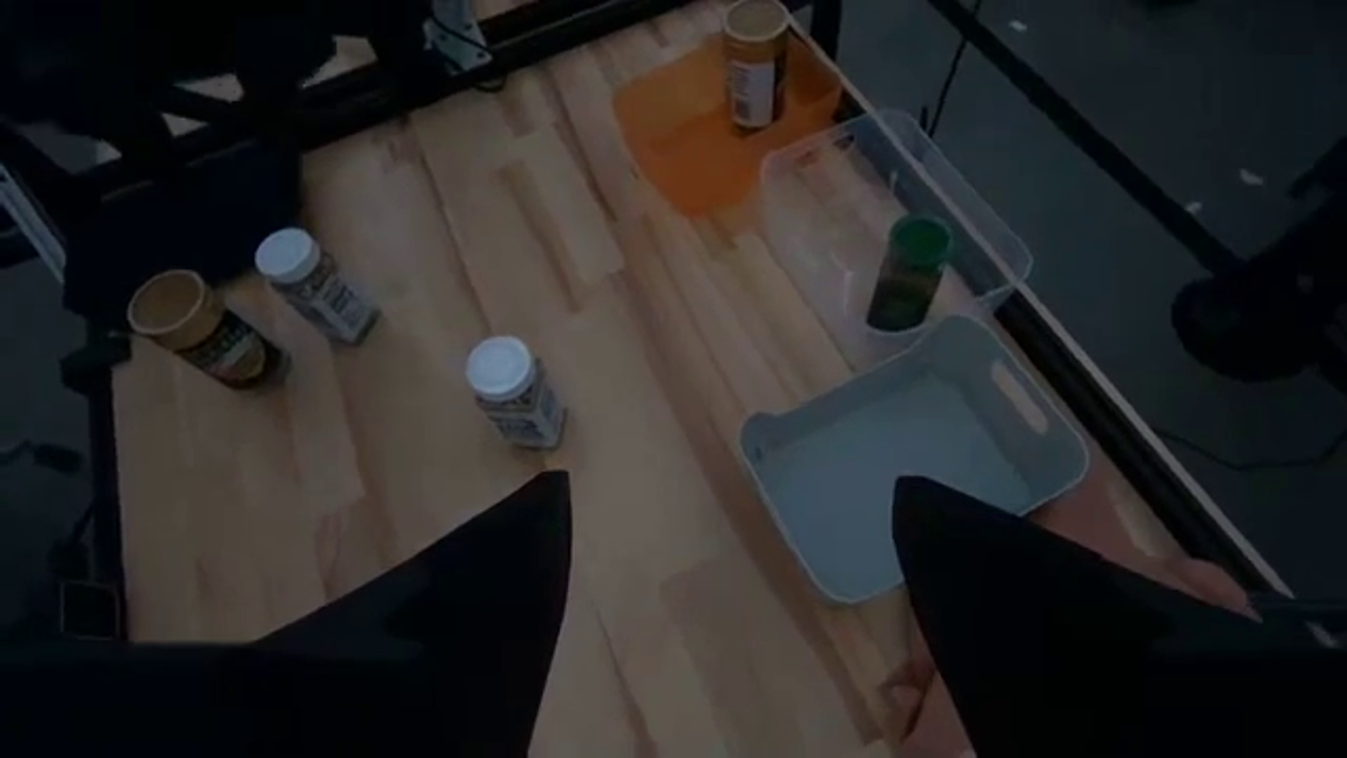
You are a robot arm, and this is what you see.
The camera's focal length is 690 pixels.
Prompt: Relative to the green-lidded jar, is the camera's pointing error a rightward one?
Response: no

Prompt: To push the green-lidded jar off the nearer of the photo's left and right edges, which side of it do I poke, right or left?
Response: left

